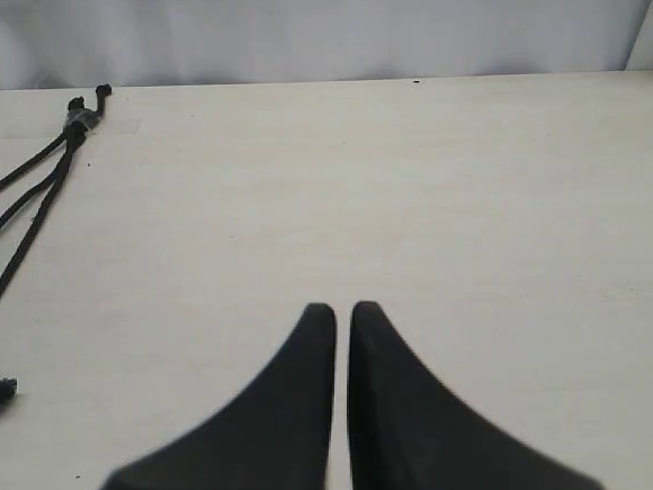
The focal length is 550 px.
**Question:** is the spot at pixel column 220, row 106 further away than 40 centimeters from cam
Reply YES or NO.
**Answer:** YES

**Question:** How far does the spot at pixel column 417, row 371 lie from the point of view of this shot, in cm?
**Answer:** 8.8 centimeters

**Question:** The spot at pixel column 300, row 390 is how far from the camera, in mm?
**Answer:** 81 millimeters

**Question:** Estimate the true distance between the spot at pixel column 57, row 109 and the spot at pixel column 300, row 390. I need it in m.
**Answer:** 0.653 meters

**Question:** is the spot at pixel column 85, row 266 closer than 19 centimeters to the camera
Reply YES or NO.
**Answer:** NO

